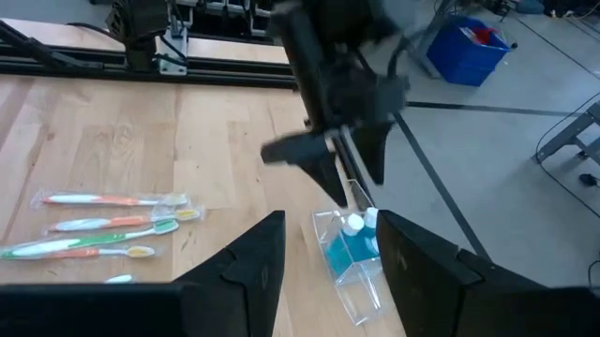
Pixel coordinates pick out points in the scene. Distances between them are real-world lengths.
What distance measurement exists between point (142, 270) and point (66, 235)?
0.110 meters

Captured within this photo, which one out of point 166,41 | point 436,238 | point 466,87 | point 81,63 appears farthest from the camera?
point 466,87

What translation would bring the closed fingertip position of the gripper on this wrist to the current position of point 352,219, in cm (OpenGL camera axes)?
(5.6, -4.5, -28.4)

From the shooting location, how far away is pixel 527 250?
66.98 inches

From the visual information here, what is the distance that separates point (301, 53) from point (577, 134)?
2662mm

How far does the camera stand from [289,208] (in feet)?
1.612

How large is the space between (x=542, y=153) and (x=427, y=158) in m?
1.037

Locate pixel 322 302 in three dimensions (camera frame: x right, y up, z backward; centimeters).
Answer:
(2.9, -17.9, -40.7)

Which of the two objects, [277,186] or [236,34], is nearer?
[277,186]

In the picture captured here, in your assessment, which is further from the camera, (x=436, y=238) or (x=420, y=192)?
(x=420, y=192)

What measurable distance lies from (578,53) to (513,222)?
407.6cm

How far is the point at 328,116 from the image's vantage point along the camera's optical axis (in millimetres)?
300

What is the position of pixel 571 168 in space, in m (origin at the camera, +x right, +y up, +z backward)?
(2.125, 0.020, -2.355)

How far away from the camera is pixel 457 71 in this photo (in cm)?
270.8

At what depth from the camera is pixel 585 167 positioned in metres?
2.407

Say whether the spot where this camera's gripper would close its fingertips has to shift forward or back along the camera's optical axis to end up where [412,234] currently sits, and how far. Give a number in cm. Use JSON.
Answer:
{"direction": "back", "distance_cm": 2.6}

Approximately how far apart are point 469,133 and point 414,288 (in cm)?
261.3

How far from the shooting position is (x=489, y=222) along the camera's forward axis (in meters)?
1.777

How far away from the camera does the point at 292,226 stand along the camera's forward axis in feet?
1.551

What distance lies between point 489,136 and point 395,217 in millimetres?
2734

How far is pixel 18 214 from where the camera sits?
386mm

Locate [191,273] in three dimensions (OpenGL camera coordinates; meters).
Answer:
(-0.023, -0.021, -0.062)

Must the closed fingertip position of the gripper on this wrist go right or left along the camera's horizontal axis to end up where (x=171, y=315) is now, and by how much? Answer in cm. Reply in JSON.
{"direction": "left", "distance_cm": 2.6}

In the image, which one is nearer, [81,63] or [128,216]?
[128,216]

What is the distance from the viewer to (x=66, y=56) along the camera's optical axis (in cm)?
54.2

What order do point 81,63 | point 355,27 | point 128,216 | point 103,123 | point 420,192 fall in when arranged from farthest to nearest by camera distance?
point 420,192, point 81,63, point 103,123, point 128,216, point 355,27

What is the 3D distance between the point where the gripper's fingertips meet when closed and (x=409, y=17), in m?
0.224
